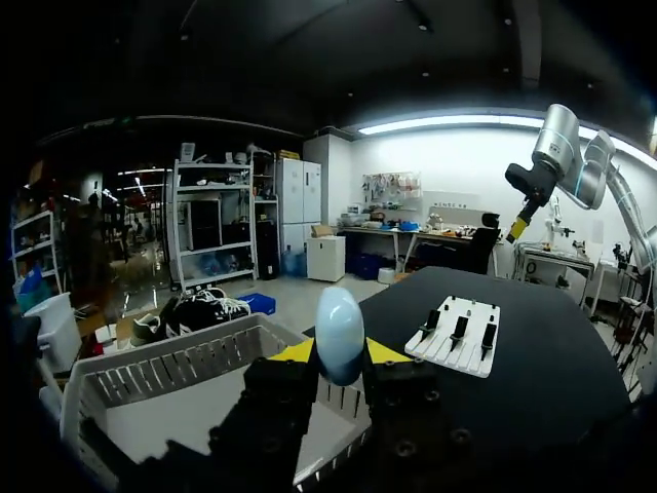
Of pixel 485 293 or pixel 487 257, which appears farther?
pixel 487 257

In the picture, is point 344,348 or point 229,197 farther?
point 229,197

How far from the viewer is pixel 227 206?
3.00 m

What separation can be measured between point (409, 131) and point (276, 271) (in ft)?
10.74

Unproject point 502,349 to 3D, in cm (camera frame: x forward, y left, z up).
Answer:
(30.0, -29.9, -17.1)

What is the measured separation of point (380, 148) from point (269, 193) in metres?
2.17

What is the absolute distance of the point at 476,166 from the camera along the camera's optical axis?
2.59 m

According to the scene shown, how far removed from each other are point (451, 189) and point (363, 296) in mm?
2101

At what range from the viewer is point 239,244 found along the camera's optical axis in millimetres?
2836

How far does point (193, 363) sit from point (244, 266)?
3128 millimetres

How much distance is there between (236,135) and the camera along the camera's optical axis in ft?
10.45

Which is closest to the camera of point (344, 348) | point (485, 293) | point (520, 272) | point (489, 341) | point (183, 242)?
point (344, 348)

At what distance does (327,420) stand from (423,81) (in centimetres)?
383.6

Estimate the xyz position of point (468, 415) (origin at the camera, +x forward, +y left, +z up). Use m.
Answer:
(0.183, -0.156, -0.195)

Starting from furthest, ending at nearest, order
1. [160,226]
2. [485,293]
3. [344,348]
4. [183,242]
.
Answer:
[160,226] → [183,242] → [485,293] → [344,348]

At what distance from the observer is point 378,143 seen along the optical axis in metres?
3.65

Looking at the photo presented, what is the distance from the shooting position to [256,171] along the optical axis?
3267 mm

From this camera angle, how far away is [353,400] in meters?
0.20

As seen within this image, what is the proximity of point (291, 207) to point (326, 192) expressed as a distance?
797 millimetres

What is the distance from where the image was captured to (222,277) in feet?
8.90

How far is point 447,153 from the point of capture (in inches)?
112.56

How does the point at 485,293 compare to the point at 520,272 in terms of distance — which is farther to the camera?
the point at 520,272

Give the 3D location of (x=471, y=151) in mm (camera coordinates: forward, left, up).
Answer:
(2587, -1951, 1634)
